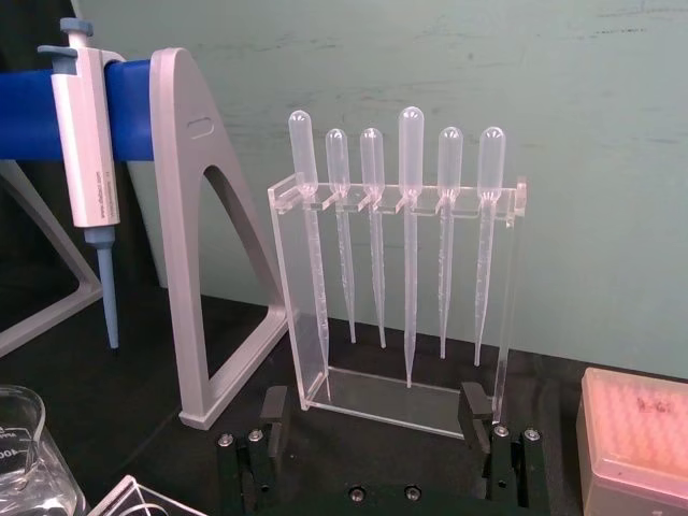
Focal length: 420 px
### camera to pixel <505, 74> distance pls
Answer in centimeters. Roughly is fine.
56 cm

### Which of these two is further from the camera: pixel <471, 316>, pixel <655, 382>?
pixel <471, 316>

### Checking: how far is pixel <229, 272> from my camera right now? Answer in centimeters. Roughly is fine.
94 cm

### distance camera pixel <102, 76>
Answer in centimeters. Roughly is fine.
29 cm

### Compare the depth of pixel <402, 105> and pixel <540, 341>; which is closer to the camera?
pixel <402, 105>

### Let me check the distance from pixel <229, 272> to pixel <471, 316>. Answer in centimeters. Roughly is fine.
52 cm

